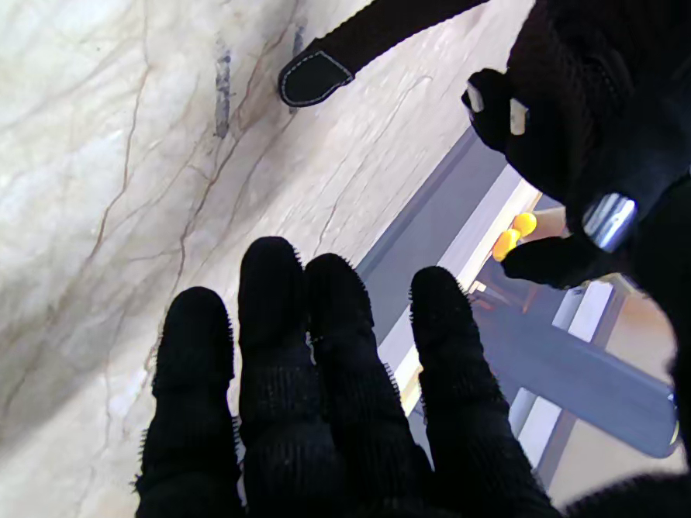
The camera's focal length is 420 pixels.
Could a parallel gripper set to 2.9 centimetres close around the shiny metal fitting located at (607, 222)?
yep
